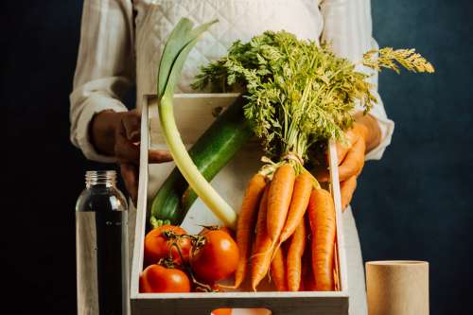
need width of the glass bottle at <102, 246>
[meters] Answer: about 0.07 m
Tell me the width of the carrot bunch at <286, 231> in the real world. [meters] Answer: about 0.14 m
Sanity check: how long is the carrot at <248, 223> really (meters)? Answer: about 0.17 m
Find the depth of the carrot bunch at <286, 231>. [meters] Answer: about 1.32 m
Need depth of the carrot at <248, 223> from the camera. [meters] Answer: about 1.34 m
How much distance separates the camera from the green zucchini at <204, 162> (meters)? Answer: about 1.39 m
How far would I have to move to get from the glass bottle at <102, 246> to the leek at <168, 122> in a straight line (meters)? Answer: about 0.21 m
